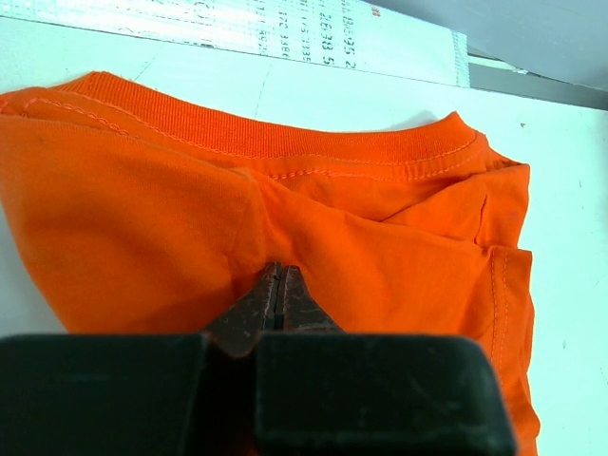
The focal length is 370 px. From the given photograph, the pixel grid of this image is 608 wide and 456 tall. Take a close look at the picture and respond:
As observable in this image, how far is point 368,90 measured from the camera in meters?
0.196

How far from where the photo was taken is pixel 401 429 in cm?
3.0

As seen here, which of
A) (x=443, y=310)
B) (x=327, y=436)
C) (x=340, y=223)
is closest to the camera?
(x=327, y=436)

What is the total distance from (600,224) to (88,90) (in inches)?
14.44

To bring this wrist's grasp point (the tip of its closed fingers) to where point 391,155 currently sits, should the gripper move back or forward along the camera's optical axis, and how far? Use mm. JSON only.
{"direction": "forward", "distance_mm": 36}

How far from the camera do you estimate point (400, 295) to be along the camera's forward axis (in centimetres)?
17.1

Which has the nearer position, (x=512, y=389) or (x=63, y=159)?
(x=63, y=159)

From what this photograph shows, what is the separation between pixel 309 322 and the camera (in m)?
0.087

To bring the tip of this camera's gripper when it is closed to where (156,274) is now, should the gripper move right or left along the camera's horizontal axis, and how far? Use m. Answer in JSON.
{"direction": "left", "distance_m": 0.041}

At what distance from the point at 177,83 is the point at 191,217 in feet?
0.189

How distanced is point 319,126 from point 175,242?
0.091 m

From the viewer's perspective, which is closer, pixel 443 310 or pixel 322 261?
pixel 322 261

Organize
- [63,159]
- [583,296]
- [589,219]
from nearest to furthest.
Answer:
[63,159] < [583,296] < [589,219]

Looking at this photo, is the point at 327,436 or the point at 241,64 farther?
the point at 241,64

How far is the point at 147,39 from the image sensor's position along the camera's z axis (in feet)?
0.474

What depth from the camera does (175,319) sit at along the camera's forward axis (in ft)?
0.415

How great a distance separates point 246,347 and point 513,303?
0.606ft

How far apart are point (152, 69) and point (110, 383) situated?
0.461 ft

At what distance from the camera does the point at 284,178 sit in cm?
15.7

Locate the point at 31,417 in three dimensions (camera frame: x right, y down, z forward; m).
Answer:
(-0.022, 0.015, 0.030)

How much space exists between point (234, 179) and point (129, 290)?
5.2 centimetres

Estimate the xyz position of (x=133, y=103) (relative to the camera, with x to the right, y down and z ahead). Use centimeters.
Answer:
(-5.9, -4.6, 13.3)

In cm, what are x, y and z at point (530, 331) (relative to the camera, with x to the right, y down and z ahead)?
(13.3, 5.6, 21.0)

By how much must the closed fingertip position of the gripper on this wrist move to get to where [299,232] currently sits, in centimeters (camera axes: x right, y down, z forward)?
(0.7, -1.6, 0.1)

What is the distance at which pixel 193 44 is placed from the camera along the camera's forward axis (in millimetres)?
162

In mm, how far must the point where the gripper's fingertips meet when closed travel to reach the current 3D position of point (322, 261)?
17

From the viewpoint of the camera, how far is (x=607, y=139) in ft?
1.085
